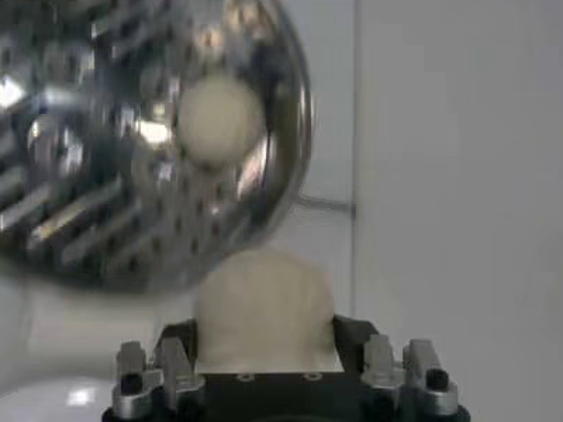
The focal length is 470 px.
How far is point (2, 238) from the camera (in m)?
0.329
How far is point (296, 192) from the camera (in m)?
0.350
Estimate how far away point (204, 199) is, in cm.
40.0
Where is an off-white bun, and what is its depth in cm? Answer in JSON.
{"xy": [220, 117], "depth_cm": 38.2}
